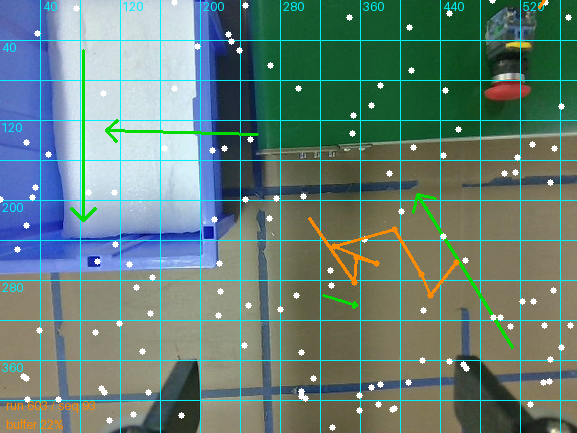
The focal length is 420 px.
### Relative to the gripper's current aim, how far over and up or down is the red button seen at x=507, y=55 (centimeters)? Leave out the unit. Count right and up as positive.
(+18.2, +18.0)

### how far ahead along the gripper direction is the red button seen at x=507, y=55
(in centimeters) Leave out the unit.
24.3

